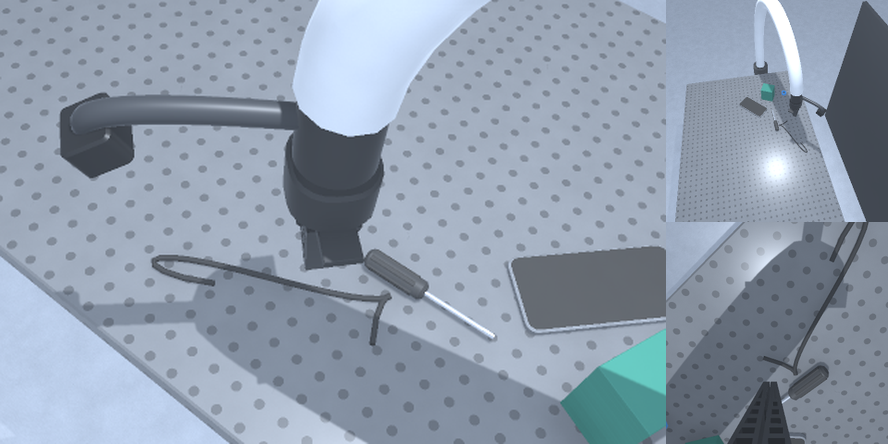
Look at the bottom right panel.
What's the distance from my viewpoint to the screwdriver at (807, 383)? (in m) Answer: 0.27 m or so.
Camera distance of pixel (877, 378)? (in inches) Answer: It's 11 in away.
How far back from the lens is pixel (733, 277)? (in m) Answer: Maybe 0.24 m.
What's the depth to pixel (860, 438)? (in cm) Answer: The depth is 34 cm.
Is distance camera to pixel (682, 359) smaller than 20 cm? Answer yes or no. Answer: No.
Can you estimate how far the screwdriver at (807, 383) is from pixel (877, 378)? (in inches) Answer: I get 4 in.
